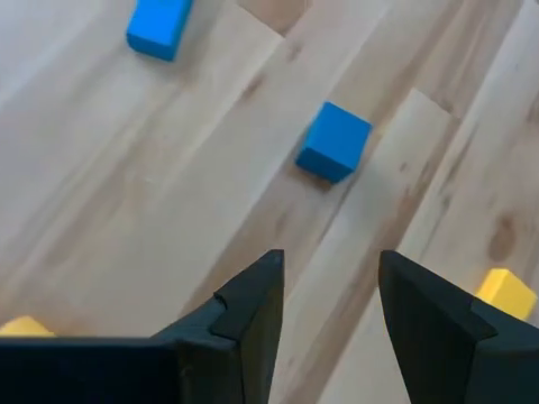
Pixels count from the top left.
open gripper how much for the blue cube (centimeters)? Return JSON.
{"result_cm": 3.2}
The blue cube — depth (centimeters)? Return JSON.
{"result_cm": 19.7}
